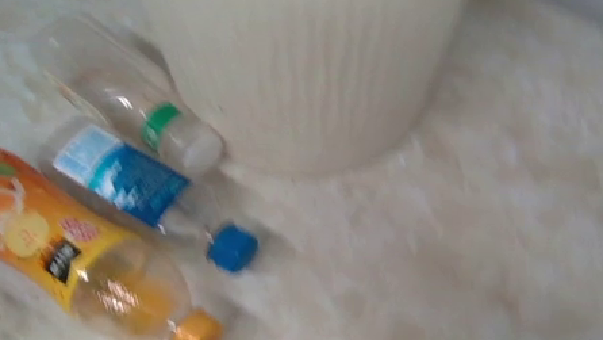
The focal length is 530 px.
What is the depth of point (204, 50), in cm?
32.6
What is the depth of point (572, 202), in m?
0.447
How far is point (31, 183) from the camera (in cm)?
34.1
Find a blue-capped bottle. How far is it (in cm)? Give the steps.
Pixel: (102, 171)
Endpoints: (50, 139), (252, 258)
Span in pixels = √((252 - 50)² + (258 - 139)²) = 234 px
True span ≈ 16.3 cm
Depth = focal length × true span / span in pixels = 530 × 16.3 / 234 = 36.9 cm
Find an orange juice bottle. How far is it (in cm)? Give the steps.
Pixel: (108, 278)
Endpoints: (52, 297), (103, 219)
Span in pixels = √((103 - 52)² + (297 - 219)²) = 93 px
True span ≈ 5.5 cm
Depth = focal length × true span / span in pixels = 530 × 5.5 / 93 = 31.3 cm
